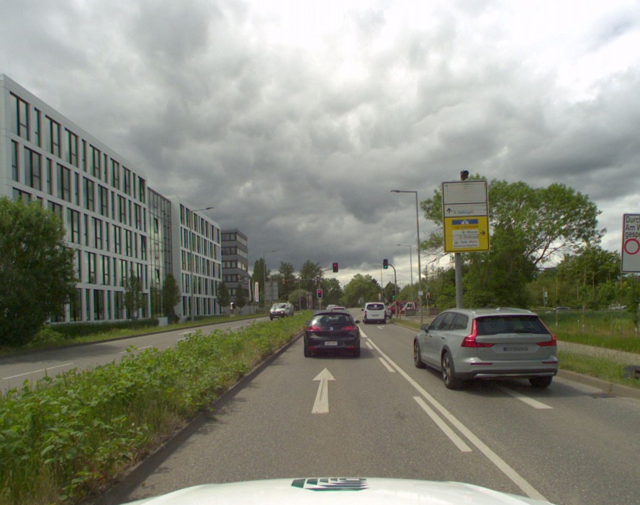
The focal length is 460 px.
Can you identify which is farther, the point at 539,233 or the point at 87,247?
the point at 87,247

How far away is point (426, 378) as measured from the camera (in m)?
9.24

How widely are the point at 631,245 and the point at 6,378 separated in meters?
13.7

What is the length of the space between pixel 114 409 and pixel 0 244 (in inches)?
568

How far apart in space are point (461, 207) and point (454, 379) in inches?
645

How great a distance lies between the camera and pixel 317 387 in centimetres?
834

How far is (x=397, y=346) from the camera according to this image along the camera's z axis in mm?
16647

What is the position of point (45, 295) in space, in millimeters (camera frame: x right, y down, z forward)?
(-10740, 1714, 17936)

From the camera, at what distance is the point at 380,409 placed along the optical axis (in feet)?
21.4

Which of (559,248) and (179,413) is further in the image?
(559,248)

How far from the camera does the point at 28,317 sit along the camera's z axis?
1763cm

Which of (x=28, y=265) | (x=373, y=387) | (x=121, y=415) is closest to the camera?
(x=121, y=415)

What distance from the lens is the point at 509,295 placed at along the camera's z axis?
39726 millimetres

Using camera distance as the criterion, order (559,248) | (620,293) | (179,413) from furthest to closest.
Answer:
(559,248), (620,293), (179,413)

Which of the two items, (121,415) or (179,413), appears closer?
(121,415)

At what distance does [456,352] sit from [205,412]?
4.30 m

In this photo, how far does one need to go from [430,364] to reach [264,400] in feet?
13.0

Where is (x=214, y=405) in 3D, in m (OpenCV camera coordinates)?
(-1.50, 2.16, 6.33)

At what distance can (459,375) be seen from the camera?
759 cm

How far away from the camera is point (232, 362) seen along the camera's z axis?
29.6 feet

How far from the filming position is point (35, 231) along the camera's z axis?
17.7 m

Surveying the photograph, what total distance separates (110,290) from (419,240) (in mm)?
31646

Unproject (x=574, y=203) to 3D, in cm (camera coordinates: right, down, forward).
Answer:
(1997, -372, 3646)
